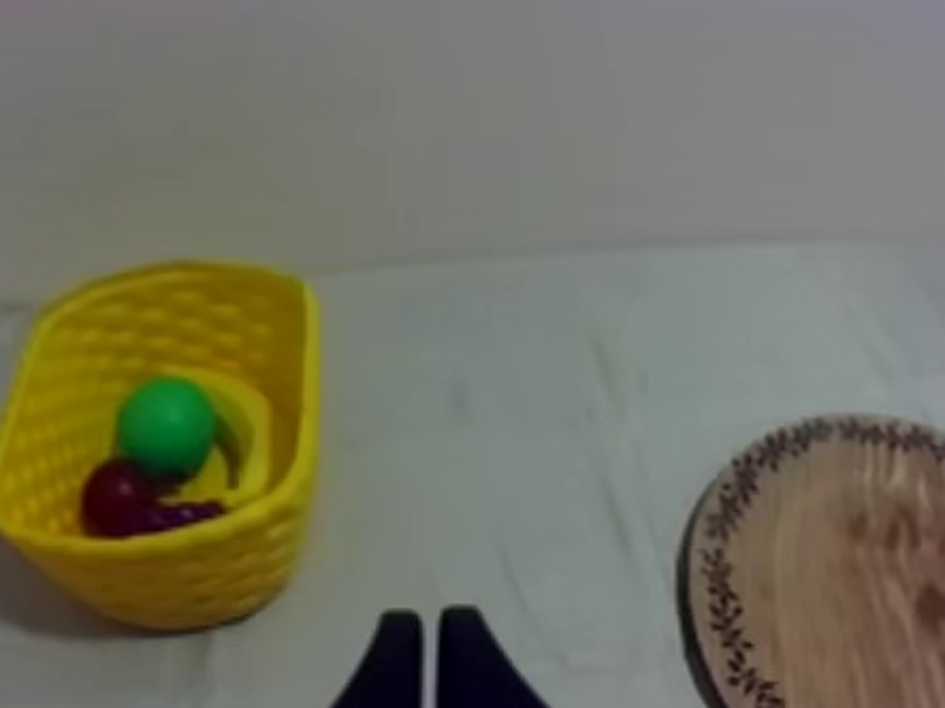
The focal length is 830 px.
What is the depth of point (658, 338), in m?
0.602
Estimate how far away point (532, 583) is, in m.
0.469
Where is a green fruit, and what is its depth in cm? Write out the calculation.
Pixel: (167, 412)
Endpoints: (166, 378), (166, 476)
Apparent span = 476 - 378 = 98 px
Physical span ≈ 6.1 cm
Distance from the camera = focal length * physical span / apparent span = 830 * 6.1 / 98 = 51.7 cm
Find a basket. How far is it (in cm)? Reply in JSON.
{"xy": [152, 320], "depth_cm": 53.4}
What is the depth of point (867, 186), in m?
0.650
